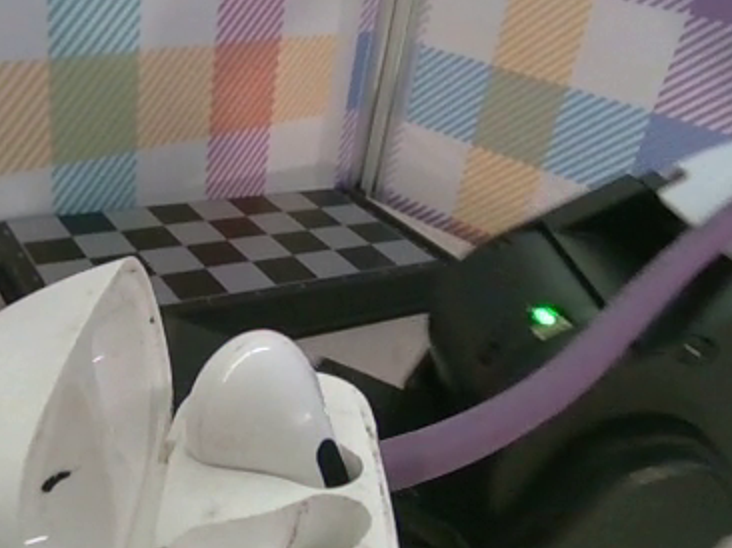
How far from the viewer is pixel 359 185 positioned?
0.982 meters

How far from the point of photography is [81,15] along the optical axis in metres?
0.601

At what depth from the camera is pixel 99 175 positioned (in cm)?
67.1

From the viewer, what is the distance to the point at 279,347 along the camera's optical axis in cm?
7.3

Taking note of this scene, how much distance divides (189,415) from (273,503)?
1.3 centimetres

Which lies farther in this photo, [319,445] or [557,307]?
[557,307]

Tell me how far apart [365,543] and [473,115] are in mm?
867

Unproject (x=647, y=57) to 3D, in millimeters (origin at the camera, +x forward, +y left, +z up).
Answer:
(778, -259, 201)

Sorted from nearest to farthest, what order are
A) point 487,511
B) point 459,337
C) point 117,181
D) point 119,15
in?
point 487,511, point 459,337, point 119,15, point 117,181

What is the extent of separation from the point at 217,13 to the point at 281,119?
0.153 metres

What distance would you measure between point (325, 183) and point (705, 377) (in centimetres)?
81.8

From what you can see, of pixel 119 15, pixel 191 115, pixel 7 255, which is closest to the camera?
pixel 7 255

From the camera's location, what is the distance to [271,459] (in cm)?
6.8

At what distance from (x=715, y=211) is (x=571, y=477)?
0.063 meters

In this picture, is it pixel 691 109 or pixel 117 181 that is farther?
pixel 691 109

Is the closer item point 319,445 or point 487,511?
point 319,445

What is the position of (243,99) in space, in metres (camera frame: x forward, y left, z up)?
(0.781, 0.123, 0.173)

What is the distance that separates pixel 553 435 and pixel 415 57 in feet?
2.682

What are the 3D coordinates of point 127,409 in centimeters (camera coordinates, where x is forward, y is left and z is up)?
(7.0, 2.2, -1.2)

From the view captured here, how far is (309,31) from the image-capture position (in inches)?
32.40

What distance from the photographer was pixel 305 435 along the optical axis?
0.069 meters

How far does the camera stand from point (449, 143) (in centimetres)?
92.3

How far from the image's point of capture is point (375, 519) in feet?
0.207
